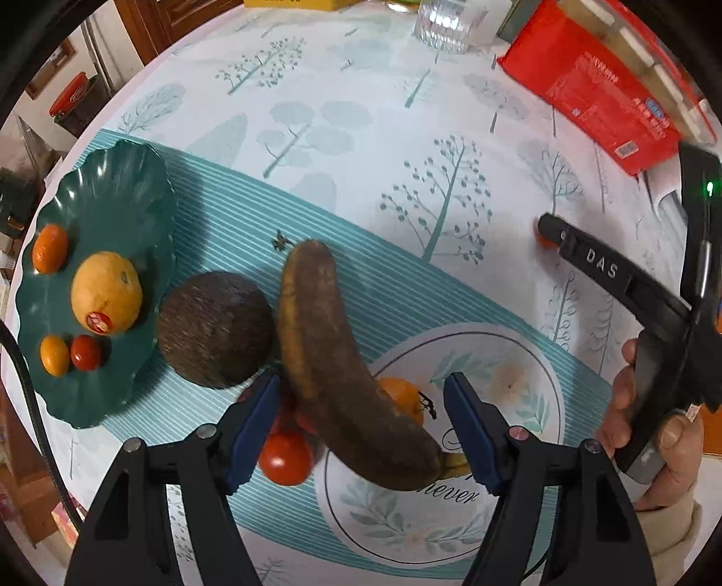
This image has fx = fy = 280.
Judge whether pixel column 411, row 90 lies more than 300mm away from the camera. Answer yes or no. No
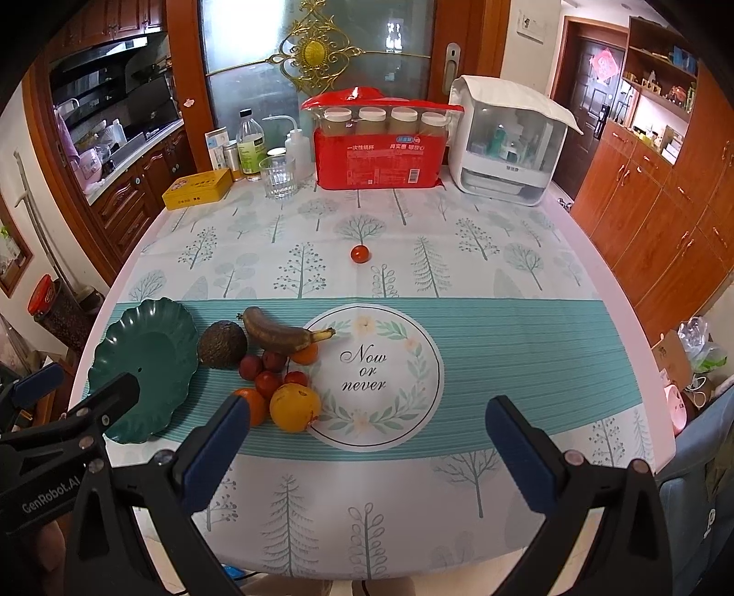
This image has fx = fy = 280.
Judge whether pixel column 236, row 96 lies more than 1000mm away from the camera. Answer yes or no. No
